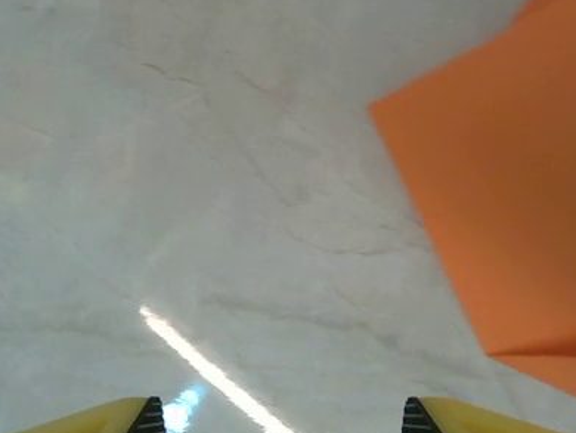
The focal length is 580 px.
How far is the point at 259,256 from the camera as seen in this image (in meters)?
0.223

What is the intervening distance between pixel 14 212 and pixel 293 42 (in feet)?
0.471

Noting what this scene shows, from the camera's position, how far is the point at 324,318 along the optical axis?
0.710 feet

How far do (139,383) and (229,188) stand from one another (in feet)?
0.290

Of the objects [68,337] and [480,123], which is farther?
[68,337]

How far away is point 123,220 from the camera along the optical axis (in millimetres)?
239

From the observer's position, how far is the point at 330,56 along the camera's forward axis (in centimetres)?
21.7

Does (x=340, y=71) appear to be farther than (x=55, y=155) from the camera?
No

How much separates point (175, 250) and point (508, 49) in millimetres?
142

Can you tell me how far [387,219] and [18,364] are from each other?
0.566 feet

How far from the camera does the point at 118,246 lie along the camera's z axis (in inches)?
9.44

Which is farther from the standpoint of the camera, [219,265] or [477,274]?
[219,265]

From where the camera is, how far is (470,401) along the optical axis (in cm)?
20.2

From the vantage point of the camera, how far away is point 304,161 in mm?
219

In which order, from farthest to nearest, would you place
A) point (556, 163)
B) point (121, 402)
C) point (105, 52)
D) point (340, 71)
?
point (105, 52)
point (340, 71)
point (556, 163)
point (121, 402)

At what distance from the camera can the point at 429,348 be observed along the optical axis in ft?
0.677

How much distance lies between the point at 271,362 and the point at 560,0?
0.521 feet

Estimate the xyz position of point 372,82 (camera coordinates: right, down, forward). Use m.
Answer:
(0.031, -0.049, 0.212)

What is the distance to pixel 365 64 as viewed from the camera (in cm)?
21.3

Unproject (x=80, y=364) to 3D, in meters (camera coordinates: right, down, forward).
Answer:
(-0.088, 0.063, 0.244)

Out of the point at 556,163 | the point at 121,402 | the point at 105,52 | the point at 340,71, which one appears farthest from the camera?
the point at 105,52

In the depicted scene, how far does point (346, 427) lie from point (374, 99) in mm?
120

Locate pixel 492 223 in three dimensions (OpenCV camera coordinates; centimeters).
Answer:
(6.8, 0.2, 19.5)
